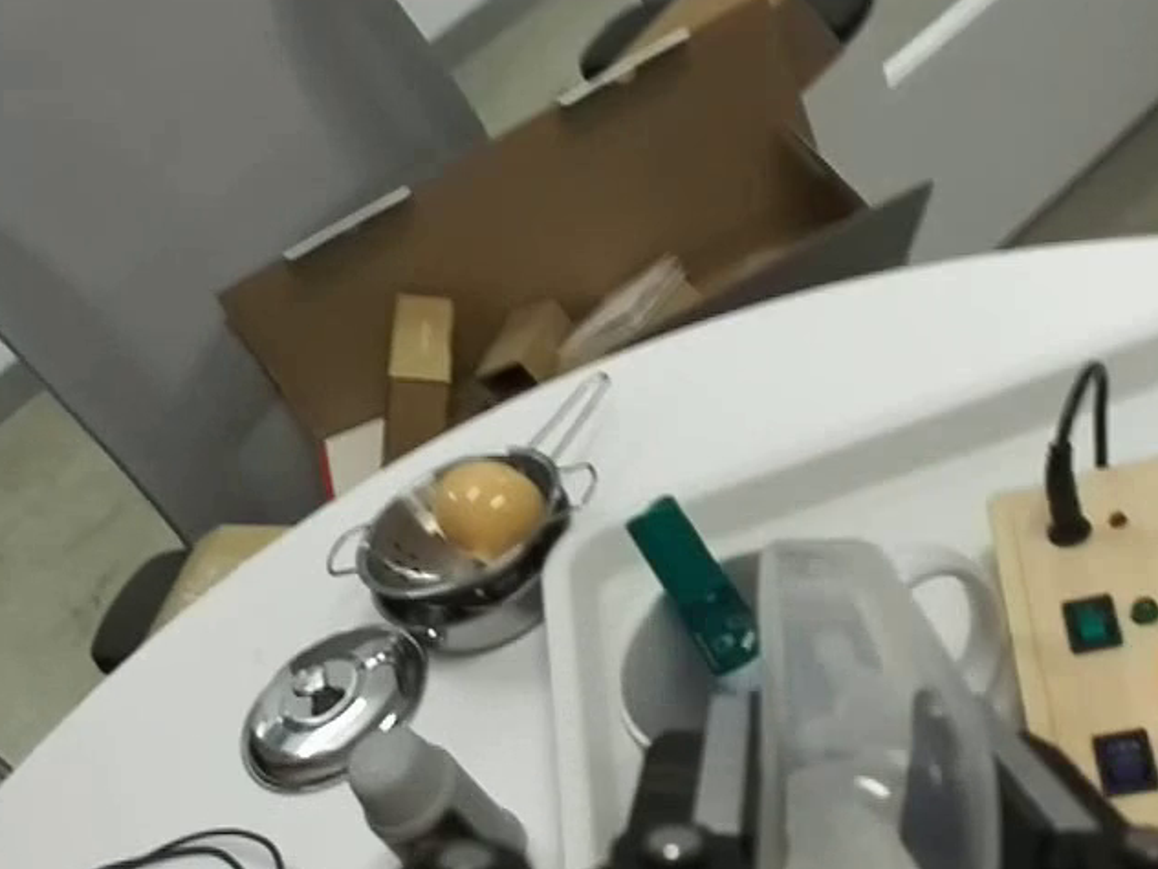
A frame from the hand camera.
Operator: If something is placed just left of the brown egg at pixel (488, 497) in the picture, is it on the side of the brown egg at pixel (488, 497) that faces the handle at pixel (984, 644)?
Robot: no
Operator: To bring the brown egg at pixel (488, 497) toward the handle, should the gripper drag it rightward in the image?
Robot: yes
